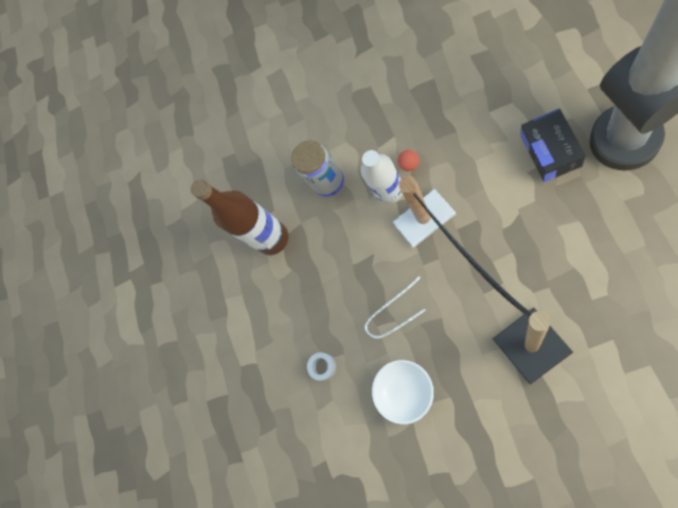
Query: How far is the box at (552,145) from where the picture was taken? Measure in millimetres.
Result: Roughly 1020 mm.
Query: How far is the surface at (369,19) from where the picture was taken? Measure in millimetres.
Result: Roughly 1263 mm.
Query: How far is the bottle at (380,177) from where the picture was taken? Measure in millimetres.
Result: Roughly 1027 mm.
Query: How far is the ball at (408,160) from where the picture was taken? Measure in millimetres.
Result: Roughly 1107 mm.
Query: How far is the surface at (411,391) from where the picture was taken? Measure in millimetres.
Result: Roughly 1033 mm.
